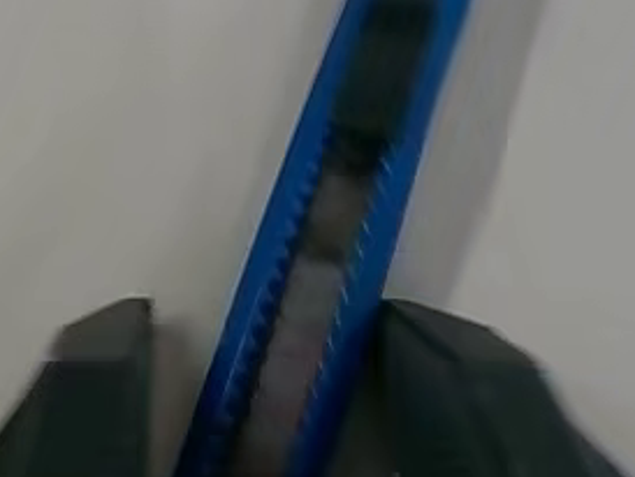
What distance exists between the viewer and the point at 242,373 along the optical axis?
0.304 ft

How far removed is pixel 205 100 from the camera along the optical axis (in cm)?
11.2

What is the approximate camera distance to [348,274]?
0.095 metres

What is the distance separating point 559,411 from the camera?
0.080 m

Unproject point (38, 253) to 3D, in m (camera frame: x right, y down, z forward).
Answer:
(-0.032, 0.002, 0.104)

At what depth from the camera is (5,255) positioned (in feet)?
0.338

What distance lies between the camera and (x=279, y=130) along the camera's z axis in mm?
111

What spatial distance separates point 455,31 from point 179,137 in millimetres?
34

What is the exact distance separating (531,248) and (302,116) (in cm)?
3.0

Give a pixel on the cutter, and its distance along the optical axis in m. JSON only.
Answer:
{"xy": [339, 274], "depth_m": 0.095}

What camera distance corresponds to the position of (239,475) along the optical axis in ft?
0.295

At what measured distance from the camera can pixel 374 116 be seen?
3.98 inches

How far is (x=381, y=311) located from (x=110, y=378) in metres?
0.030

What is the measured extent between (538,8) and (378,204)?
0.123 ft

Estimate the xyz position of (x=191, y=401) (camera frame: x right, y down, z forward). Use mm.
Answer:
(-14, 18, 97)
